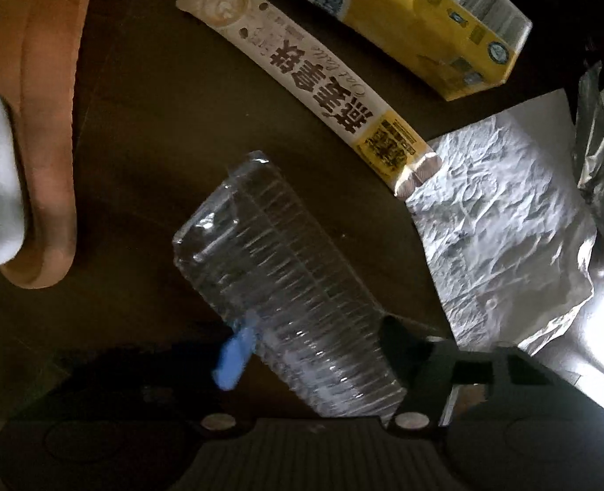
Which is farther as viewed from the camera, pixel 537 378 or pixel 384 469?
pixel 537 378

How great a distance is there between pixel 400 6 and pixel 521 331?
0.19m

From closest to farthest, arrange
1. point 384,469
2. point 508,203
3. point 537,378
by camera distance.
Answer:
point 384,469 < point 537,378 < point 508,203

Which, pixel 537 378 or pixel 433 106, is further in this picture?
pixel 433 106

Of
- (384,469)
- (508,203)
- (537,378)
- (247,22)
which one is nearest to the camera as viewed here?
(384,469)

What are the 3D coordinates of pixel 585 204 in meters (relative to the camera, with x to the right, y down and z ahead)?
(0.179, -0.026, 0.150)

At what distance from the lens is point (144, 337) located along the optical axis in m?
0.18

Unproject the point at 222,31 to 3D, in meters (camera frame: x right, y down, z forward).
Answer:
(-0.038, -0.098, 0.126)

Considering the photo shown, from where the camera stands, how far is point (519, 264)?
160mm

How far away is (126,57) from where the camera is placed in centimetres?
13.1

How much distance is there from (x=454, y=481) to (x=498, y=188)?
0.15 meters

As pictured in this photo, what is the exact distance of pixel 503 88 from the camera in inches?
5.33

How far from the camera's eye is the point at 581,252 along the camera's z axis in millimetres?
154

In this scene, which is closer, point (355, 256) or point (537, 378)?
point (537, 378)

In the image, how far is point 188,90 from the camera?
138mm

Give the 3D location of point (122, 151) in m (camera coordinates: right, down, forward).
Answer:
(-0.092, -0.047, 0.146)

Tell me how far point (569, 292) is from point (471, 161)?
0.11m

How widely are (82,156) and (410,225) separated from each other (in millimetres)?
178

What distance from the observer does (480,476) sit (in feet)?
0.13

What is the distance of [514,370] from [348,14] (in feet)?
0.47

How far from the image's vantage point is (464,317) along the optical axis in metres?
0.17

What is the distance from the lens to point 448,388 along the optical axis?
7.0 centimetres

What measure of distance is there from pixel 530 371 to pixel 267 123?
0.14m
